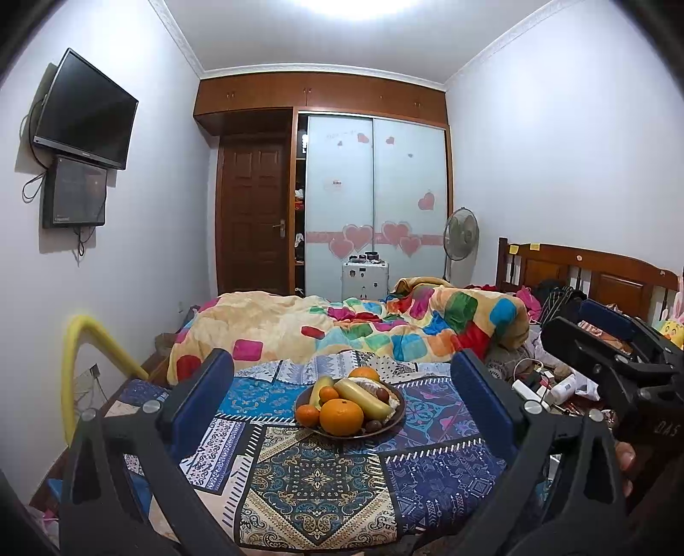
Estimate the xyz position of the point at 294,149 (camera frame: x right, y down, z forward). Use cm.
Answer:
(-43.2, -112.3, 211.5)

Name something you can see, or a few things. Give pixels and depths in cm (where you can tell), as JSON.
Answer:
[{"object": "smaller dark screen", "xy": [75, 198]}, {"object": "yellow tube", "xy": [69, 371]}, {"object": "patchwork cloth", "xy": [316, 479], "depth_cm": 26.9}, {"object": "dark television", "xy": [86, 111]}, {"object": "wooden headboard", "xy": [599, 274]}]

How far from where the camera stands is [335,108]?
209.8 centimetres

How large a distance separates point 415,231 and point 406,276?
1.439ft

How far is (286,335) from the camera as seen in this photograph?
821 mm

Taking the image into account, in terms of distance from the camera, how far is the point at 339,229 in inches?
91.63

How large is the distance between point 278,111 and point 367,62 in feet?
3.33

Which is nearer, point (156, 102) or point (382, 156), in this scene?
point (156, 102)

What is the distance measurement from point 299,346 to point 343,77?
2513 millimetres

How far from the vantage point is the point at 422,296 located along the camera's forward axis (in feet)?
3.77

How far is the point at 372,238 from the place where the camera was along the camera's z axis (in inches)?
93.10

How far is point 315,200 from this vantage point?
227.2 cm

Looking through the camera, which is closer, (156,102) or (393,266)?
(156,102)

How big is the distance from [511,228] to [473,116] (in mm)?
1111

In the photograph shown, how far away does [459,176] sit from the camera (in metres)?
2.22

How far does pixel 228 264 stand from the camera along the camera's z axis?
2.80m

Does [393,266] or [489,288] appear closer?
[489,288]

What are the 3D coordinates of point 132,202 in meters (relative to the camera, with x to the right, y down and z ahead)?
(-1.325, -0.461, 1.212)
